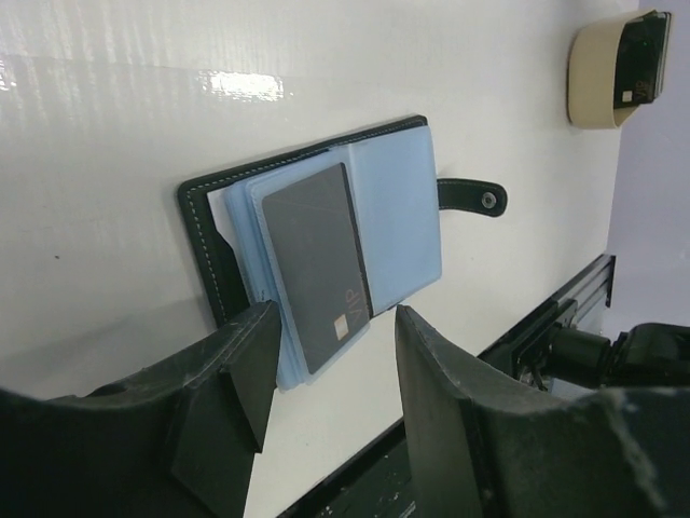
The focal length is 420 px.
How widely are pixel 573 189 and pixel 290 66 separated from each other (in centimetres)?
43.5

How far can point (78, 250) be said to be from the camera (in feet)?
0.441

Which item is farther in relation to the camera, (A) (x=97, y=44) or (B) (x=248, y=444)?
(A) (x=97, y=44)

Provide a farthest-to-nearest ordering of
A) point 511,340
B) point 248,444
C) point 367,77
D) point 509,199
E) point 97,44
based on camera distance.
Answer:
point 511,340 > point 509,199 > point 367,77 > point 97,44 > point 248,444

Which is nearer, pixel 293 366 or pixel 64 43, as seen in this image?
pixel 64 43

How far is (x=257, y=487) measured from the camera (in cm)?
21.0

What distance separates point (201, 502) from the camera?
79 mm

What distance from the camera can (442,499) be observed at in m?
0.078

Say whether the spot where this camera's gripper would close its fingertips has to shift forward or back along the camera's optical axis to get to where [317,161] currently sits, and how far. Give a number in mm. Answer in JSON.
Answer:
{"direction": "forward", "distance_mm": 34}

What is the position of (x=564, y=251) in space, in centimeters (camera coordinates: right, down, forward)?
(26.8, -1.4, 51.6)

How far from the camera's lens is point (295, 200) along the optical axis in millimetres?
175

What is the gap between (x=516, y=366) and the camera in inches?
17.22

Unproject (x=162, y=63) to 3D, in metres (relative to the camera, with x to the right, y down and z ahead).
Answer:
(-0.064, -0.069, 0.143)

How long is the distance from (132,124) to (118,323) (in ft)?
0.225

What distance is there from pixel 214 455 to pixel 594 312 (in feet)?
2.432

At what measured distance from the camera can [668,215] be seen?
0.646m

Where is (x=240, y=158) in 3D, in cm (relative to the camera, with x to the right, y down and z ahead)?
(-4.4, -4.3, 17.1)

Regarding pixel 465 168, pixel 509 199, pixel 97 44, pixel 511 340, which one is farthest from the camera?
pixel 511 340

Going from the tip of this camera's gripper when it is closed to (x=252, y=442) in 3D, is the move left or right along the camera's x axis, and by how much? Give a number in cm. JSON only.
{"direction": "left", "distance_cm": 2.0}

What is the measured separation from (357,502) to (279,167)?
0.227m

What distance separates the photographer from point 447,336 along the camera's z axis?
33.0 cm

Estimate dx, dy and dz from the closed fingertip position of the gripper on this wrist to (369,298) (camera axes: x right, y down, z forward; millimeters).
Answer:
(16, 2, 75)

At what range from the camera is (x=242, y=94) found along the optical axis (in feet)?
0.546

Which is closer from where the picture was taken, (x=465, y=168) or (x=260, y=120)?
(x=260, y=120)

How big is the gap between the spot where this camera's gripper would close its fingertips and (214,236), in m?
0.056

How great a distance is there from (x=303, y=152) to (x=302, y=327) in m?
0.079

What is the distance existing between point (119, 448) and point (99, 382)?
0.113 metres
